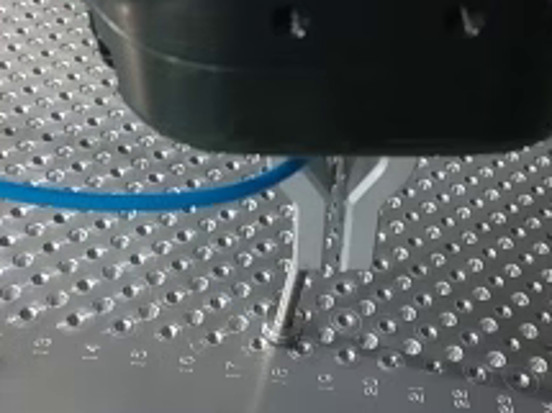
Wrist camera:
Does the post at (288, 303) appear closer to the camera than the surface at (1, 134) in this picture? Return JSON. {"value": true}
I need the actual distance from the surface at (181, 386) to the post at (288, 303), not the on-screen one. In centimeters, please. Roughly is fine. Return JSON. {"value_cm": 6}
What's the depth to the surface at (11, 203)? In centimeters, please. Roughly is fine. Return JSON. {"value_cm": 38}
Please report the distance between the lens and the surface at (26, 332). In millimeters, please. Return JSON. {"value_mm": 327}
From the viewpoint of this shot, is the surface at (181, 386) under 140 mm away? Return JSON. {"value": false}
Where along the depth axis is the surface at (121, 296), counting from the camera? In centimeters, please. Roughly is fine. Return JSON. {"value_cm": 35}
